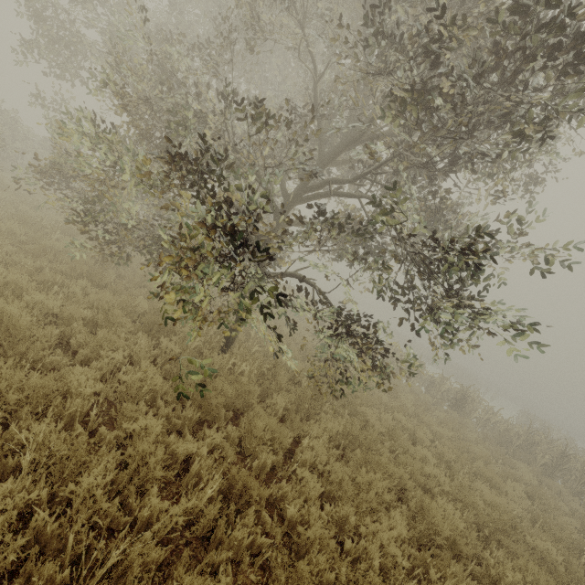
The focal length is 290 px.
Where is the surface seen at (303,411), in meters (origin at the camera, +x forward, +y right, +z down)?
(6.46, 0.23, 2.64)

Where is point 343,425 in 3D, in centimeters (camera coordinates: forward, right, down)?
(677, 117, 308)

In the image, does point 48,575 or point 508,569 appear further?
point 508,569

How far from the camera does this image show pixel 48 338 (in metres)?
4.61

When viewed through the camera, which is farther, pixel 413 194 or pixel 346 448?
pixel 346 448

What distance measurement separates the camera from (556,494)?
35.2ft

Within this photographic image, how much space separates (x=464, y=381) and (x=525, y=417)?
913 cm

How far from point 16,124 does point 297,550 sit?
22.9 metres

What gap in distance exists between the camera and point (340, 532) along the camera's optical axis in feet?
13.8

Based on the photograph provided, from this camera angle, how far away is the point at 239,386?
5.67m

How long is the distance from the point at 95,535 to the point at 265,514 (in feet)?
5.92

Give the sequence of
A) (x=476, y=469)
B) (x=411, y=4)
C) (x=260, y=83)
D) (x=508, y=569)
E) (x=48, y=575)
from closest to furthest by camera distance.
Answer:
(x=48, y=575) → (x=508, y=569) → (x=411, y=4) → (x=476, y=469) → (x=260, y=83)

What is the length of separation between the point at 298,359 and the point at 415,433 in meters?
4.31

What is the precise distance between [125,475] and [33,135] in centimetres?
2101

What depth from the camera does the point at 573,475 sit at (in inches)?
511

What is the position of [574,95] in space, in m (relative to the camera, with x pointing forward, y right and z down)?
(3.01, 2.90, -2.03)

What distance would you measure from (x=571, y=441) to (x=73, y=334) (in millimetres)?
30624

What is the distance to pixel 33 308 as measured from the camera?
18.1ft

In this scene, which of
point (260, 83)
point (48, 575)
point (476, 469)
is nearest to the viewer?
point (48, 575)

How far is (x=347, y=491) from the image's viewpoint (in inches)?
178

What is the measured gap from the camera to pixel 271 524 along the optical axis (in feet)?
12.6

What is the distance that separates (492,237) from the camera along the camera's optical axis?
3025 millimetres
